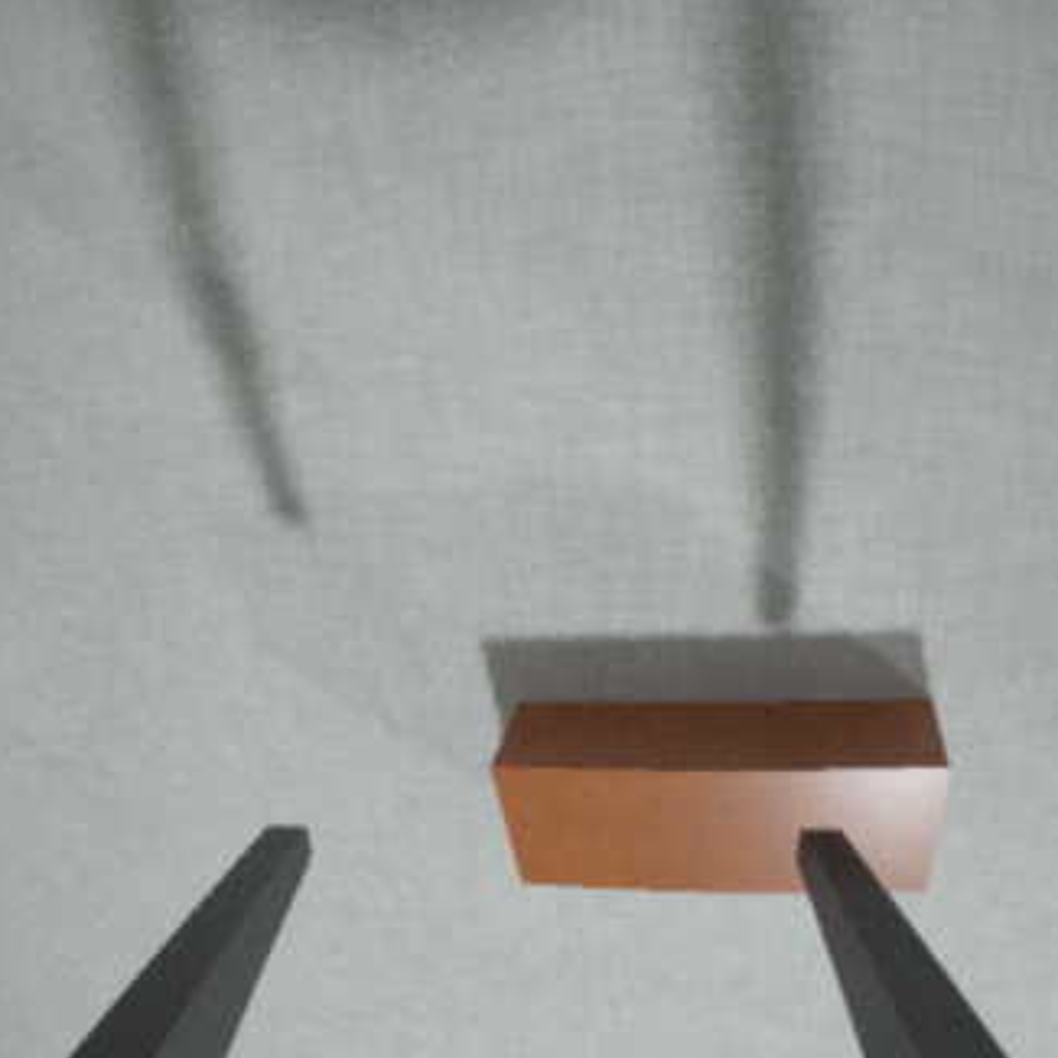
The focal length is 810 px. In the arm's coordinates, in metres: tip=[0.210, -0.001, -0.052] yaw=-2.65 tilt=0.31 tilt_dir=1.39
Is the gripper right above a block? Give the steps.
Block: pixel (717, 792)
Where the gripper would land: (597, 700)
Gap right in the picture ≈ 0.026 m
Gap up in the picture ≈ -0.003 m
Picture right, in the arm's axes = (cos(yaw), sin(yaw)) = (cos(-2.65), sin(-2.65)) = (-0.882, -0.472)
Picture up, in the arm's axes = (-sin(yaw), cos(yaw)) = (0.472, -0.882)
Move = gap right × picture right + gap up × picture up = 0.026 × (-0.882, -0.472) + (-0.003) × (0.472, -0.882) = (-0.024, -0.010) m
Target = tip + move = (0.210, -0.001) + (-0.024, -0.010) = (0.186, -0.011) m
Distance to move = √((-0.024)² + (-0.010)²) = 0.026 m
Lined up (within 0.02 m)? 0.026 ≥ 0.02, so no
